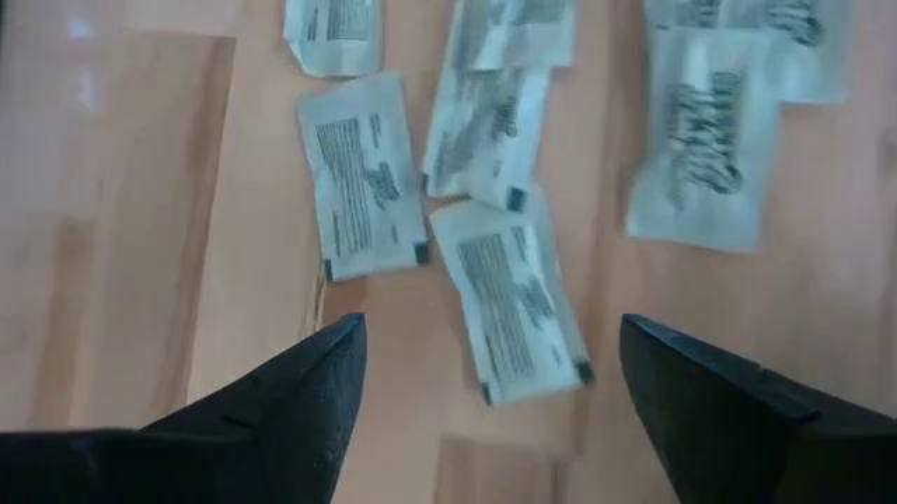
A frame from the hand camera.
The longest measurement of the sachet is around 2.4 inches.
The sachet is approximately 1.2 inches in width.
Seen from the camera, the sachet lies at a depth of 5.5 inches.
